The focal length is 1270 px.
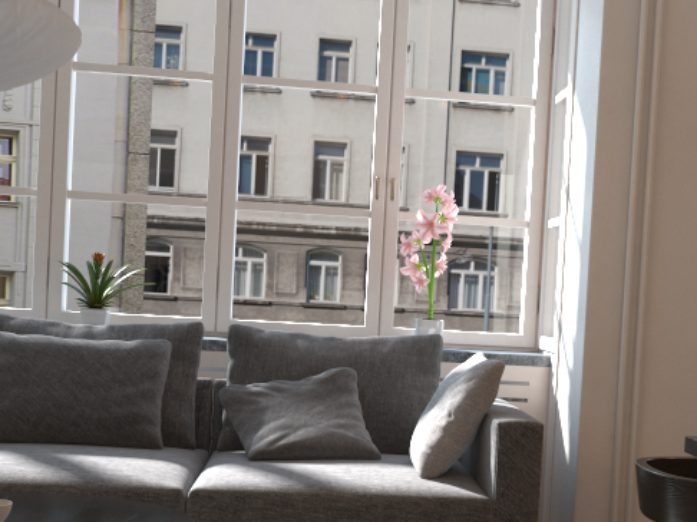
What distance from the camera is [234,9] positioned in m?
5.50

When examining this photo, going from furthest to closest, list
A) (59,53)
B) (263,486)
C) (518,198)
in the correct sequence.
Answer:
1. (518,198)
2. (263,486)
3. (59,53)

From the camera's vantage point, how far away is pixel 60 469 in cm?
406

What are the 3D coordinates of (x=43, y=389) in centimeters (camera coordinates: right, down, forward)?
(-106, 46, 460)

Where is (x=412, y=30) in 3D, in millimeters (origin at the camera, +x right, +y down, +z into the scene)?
(3006, -10607, 59519)

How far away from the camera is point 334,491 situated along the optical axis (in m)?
3.98

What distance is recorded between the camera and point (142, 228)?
60258 millimetres

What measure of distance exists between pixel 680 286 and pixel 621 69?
818 millimetres

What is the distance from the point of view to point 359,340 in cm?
492

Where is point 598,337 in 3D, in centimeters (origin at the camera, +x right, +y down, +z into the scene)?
(91, 28, 456)

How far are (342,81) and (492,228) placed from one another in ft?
32.4

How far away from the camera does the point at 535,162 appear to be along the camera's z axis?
552 centimetres

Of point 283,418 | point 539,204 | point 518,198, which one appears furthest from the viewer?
point 518,198

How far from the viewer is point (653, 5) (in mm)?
4589

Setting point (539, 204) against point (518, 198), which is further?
point (518, 198)

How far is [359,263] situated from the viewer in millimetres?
59436

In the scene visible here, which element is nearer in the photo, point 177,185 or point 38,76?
point 38,76

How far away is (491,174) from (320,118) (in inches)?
332

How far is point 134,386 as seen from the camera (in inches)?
182

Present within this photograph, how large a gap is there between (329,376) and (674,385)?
1277 millimetres

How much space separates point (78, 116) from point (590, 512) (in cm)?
5835

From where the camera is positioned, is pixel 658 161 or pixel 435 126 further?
pixel 435 126

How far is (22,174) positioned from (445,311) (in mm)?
20504
